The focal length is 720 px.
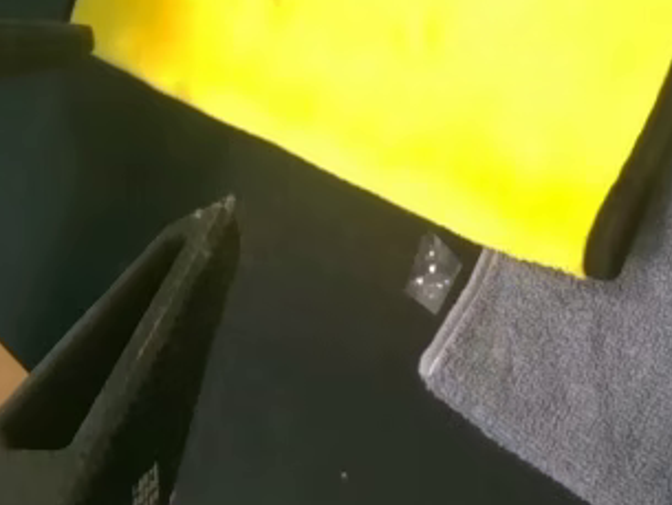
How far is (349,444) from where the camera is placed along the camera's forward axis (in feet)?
0.981

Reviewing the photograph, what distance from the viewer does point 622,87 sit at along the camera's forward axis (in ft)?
0.688

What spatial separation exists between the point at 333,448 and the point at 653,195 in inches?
6.64

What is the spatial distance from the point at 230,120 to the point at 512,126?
13.3 centimetres

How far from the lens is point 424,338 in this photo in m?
0.274

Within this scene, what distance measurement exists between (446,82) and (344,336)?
11.2cm

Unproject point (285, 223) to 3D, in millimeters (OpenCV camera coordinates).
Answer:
(-21, -12, 321)

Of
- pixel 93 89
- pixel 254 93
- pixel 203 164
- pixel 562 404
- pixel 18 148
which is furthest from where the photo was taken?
pixel 18 148

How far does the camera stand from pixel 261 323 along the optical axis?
0.331 meters

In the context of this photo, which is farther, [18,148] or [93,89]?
[18,148]

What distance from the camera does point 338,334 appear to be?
302mm

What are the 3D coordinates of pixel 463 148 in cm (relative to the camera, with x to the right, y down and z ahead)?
(4.5, -3.6, 24.5)

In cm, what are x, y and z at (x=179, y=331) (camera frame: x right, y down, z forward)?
(-2.1, 1.1, 10.0)

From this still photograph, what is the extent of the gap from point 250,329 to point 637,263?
0.182 m

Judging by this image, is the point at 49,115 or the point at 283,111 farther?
the point at 49,115

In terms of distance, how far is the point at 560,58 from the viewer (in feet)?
0.733

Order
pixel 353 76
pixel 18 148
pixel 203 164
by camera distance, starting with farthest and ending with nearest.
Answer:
pixel 18 148 > pixel 203 164 > pixel 353 76

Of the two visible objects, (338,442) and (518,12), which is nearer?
(518,12)

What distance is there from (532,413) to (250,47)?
0.625ft

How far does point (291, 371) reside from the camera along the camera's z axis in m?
0.319

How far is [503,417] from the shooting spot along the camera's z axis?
0.245m

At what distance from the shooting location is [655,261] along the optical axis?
21.3cm

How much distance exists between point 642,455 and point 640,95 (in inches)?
4.43
